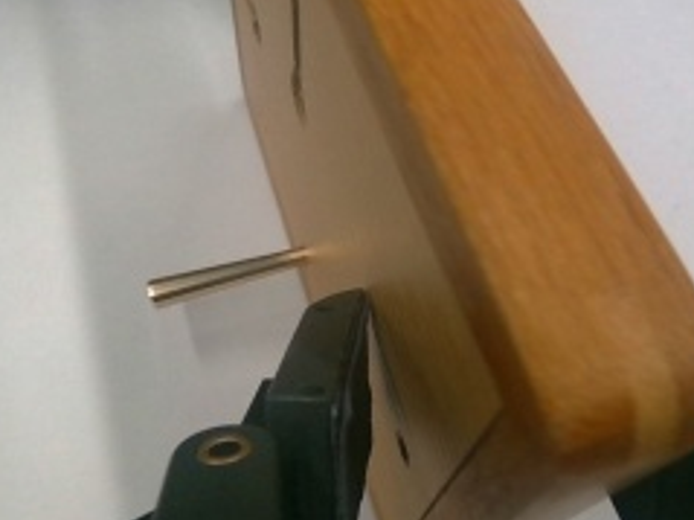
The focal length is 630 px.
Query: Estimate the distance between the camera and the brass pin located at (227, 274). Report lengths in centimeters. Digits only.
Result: 18.4
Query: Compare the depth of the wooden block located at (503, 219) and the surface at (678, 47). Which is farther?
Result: surface at (678, 47)
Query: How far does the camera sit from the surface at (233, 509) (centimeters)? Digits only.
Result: 6.1
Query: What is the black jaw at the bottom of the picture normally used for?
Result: Gripping and holding objects
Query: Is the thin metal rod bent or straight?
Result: Straight
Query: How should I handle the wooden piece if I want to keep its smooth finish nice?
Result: Hold it gently and avoid scratching it
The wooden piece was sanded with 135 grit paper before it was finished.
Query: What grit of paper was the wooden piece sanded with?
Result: It was sanded with 135 grit paper.
